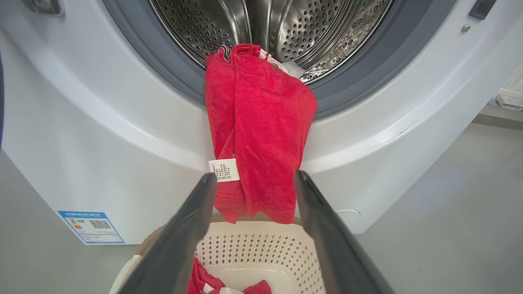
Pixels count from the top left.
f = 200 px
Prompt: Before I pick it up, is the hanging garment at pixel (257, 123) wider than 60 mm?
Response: Yes.

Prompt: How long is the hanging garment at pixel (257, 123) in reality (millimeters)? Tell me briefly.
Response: I'd put the hanging garment at pixel (257, 123) at 205 mm.

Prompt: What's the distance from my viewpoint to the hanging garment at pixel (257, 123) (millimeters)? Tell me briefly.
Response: Roughly 193 mm from the viewpoint.

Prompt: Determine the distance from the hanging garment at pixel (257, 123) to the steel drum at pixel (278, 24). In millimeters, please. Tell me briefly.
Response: My estimate is 391 mm.

